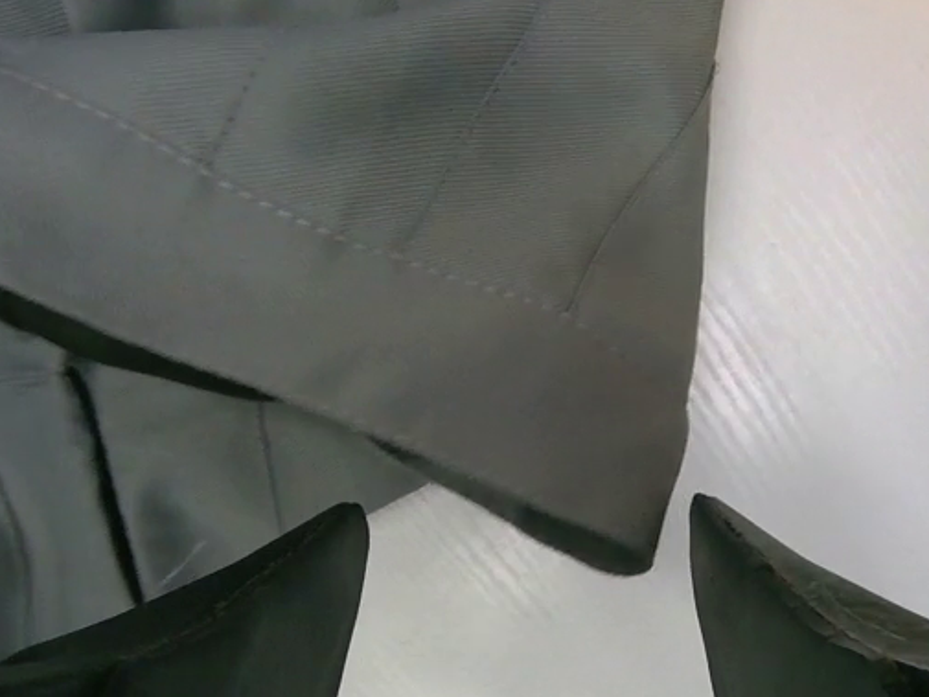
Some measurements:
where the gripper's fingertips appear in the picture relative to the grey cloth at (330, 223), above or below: below
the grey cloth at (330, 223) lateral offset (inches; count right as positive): -1.7
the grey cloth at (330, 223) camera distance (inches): 6.4
